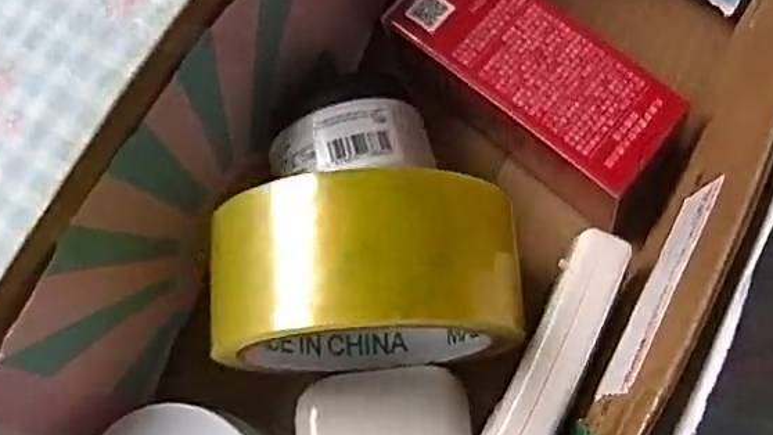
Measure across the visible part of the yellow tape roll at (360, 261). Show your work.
Physical span ≈ 9.1 cm
Edges: (208, 282), (518, 257)
Span in pixels = √((518 - 208)² + (282 - 257)²) = 311 px
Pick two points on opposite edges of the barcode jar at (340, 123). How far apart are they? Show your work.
Physical span ≈ 4.4 cm
Edges: (288, 127), (420, 118)
Span in pixels = √((420 - 288)² + (127 - 118)²) = 132 px
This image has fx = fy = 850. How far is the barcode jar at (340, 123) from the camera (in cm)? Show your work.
Distance from the camera = focal length × physical span / span in pixels = 850 × 4.4 / 132 = 28.3 cm
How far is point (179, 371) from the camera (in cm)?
31.4
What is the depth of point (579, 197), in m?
0.271
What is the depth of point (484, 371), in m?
0.267
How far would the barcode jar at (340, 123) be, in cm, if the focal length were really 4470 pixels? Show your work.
Distance from the camera = focal length × physical span / span in pixels = 4470 × 4.4 / 132 = 149.0 cm
